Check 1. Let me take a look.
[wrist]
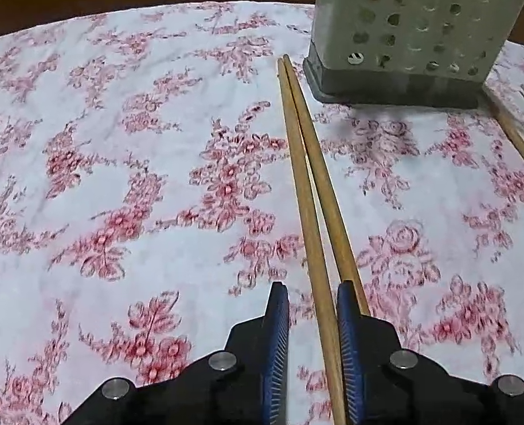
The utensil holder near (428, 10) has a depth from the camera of 164 millimetres.
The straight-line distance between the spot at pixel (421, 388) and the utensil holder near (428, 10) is 196 millimetres.
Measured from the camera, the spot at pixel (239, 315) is 130 millimetres away.
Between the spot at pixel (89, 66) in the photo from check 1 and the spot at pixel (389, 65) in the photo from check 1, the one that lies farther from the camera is the spot at pixel (89, 66) in the photo from check 1.
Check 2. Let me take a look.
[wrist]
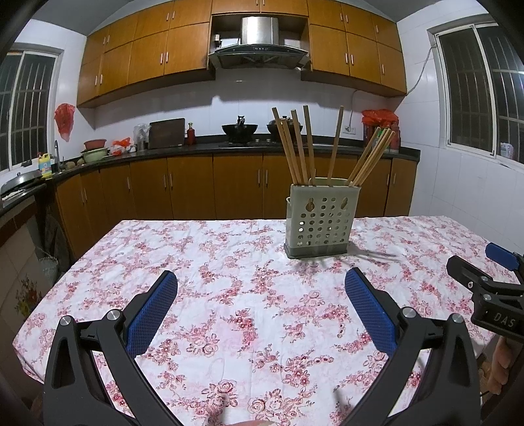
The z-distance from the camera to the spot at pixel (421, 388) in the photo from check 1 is 60 millimetres.
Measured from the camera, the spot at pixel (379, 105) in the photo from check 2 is 1871 millimetres away.
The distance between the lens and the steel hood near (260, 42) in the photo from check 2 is 1363 millimetres.
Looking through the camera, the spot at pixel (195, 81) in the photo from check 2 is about 1687 millimetres away.
